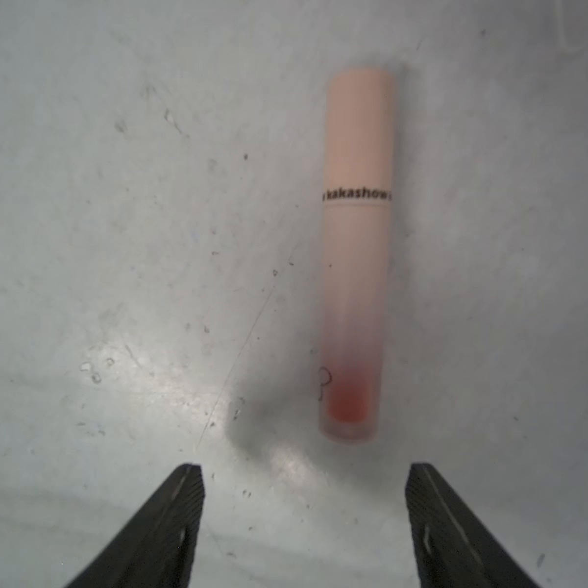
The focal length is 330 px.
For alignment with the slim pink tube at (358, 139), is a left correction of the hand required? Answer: No
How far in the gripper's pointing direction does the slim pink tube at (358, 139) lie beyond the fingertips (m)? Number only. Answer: 0.031
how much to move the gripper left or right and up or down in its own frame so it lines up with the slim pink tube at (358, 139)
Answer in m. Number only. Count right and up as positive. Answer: (0.013, 0.083)
